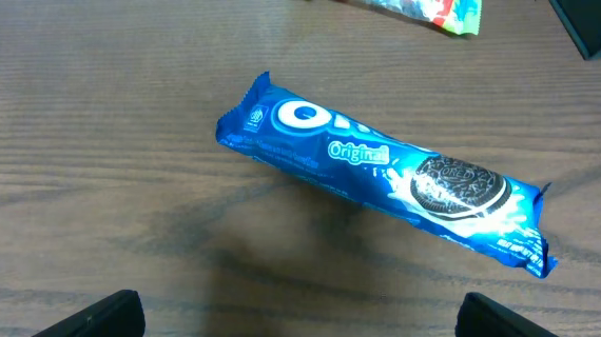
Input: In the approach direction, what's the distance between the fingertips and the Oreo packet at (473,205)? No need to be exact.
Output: 8 cm
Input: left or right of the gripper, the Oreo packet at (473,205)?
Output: Right
